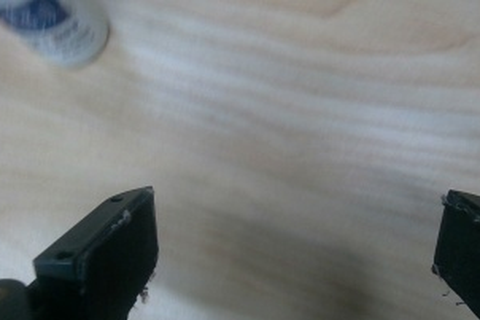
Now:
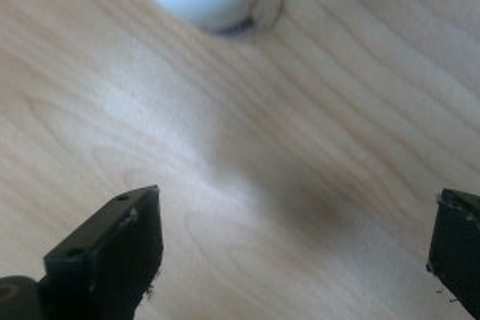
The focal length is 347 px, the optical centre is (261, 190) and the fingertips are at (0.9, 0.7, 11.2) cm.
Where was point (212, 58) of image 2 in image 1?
[62, 83]
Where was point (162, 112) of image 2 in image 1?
[24, 143]
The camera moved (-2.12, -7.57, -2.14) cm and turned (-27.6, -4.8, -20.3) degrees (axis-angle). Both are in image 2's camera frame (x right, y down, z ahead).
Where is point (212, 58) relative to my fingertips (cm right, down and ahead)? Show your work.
Same point in image 1: (62, 83)
Lens distortion: small
With the camera's turn undone = (62, 83) rotated by (27.6, 4.8, 20.3) degrees = (130, -231)
Shift in y = -231 - 58 = -289 px
Pixels from centre = -231 - 190 = -421 px
Depth = (focal length * move down - pixels from centre * move ahead) / shift = (347 * (-7.57) - (-421) * (-2.14)) / (-289) = (-2626.79 - 900.94) / (-289) = -3527.73 / (-289) = 12.2 cm
Right of the camera = (x - centre x) * depth / focal length = (212 - 261) * 12.2 / 347 = -1.7 cm
Down from the camera = (y - centre y) * depth / focal length = (58 - 190) * 12.2 / 347 = -4.6 cm
Offset = (right, down, depth) - fingertips = (-1.7, -4.6, 12.2) - (0.9, 0.7, 11.2) = (-2.6, -5.3, 1.0) cm
Between the fingers? no
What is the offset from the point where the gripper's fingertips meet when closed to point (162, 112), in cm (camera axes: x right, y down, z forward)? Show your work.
Same point in image 1: (24, 143)
Lens distortion: small
With the camera's turn undone = (24, 143) rotated by (27.6, 4.8, 20.3) degrees = (76, -146)
Shift in y = -146 - 112 = -258 px
Pixels from centre = -146 - 190 = -336 px
Depth = (focal length * move down - pixels from centre * move ahead) / shift = (347 * (-7.57) - (-336) * (-2.14)) / (-258) = (-2626.79 - 719.04) / (-258) = -3345.83 / (-258) = 13.0 cm
Right of the camera = (x - centre x) * depth / focal length = (162 - 261) * 13.0 / 347 = -3.7 cm
Down from the camera = (y - centre y) * depth / focal length = (112 - 190) * 13.0 / 347 = -2.9 cm
Offset = (right, down, depth) - fingertips = (-3.7, -2.9, 13.0) - (0.9, 0.7, 11.2) = (-4.6, -3.6, 1.8) cm
Between the fingers? no
